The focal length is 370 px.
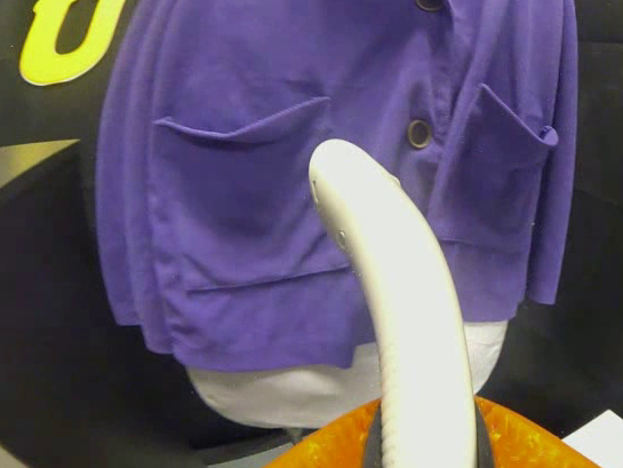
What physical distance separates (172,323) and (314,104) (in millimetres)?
217

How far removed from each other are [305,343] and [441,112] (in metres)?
0.235

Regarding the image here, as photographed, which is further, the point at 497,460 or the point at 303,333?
the point at 303,333

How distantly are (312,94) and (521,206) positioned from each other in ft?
0.683

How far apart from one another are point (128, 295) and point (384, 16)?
0.331 m

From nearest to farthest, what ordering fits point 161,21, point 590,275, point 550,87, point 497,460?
point 497,460 < point 161,21 < point 550,87 < point 590,275

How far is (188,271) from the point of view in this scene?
0.272 m

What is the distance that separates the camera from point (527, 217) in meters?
0.300

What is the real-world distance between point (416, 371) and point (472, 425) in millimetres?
27

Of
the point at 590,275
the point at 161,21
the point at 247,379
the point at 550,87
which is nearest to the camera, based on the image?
the point at 161,21

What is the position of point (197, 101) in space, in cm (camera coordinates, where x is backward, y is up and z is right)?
(-23.5, 10.1, -8.4)

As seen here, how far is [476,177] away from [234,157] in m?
0.180

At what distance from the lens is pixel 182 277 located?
0.893ft

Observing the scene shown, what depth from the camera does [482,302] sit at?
32.6cm

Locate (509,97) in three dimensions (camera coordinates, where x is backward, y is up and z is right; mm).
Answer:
(-255, 131, 152)

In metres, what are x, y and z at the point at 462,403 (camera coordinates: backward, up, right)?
(-0.095, -0.059, 0.042)

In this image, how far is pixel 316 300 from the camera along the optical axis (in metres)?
0.300

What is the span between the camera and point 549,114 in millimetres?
267

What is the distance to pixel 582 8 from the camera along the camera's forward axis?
0.519 metres

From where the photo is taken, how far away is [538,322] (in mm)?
722

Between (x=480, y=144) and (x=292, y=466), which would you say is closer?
(x=292, y=466)

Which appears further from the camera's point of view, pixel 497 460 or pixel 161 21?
pixel 161 21

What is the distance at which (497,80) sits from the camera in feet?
0.810
